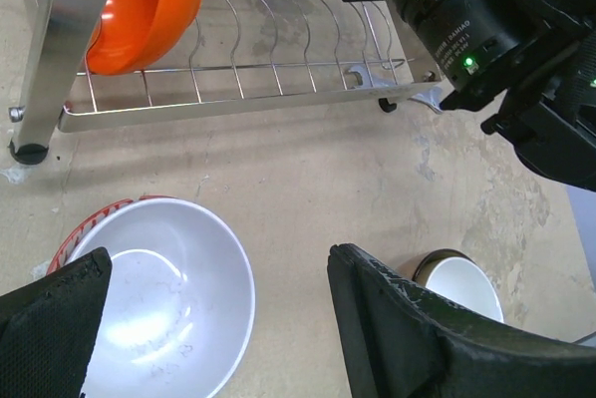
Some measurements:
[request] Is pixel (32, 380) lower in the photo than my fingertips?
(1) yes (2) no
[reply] (1)
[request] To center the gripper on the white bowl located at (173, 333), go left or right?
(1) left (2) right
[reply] (1)
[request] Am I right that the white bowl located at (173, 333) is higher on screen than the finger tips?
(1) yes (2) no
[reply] (2)
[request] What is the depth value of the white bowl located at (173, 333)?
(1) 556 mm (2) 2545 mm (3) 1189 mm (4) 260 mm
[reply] (4)
